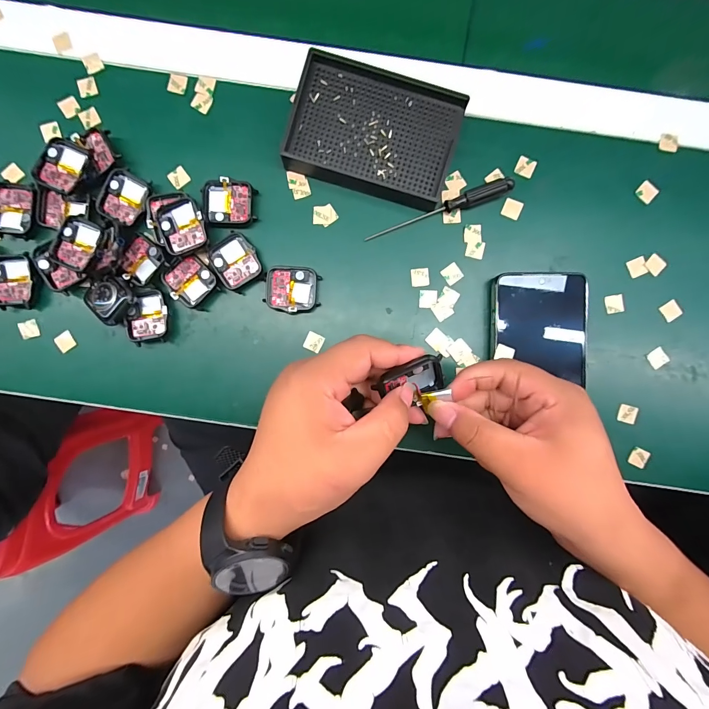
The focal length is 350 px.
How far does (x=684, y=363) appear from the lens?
31.1 centimetres

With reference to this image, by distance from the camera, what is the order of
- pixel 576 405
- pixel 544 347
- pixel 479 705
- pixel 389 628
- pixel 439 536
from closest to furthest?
pixel 479 705 → pixel 389 628 → pixel 576 405 → pixel 439 536 → pixel 544 347

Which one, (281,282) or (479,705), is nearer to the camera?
(479,705)

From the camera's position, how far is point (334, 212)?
0.309 m

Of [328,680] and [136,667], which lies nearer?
[328,680]

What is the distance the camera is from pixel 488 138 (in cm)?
30.5

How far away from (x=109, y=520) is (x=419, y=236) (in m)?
0.983

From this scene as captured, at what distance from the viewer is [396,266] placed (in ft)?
1.017

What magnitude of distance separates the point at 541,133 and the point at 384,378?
267 mm

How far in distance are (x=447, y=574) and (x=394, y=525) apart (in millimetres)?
53

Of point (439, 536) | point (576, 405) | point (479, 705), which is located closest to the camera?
point (479, 705)

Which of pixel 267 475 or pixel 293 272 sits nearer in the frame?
pixel 267 475

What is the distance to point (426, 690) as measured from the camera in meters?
0.158

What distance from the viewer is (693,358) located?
31.1 cm

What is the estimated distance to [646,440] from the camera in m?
0.310

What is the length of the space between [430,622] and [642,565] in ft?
0.449

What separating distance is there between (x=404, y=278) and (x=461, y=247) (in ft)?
0.186

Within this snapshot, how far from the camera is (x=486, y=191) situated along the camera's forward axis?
0.297m

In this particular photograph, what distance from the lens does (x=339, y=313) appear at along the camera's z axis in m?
0.312

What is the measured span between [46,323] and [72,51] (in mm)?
240

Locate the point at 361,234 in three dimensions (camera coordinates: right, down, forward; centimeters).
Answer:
(0.6, -10.5, 30.7)

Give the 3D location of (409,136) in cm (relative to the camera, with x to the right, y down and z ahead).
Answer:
(4.6, -18.4, 29.5)

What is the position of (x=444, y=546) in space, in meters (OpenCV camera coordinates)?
(0.064, 0.137, 0.251)
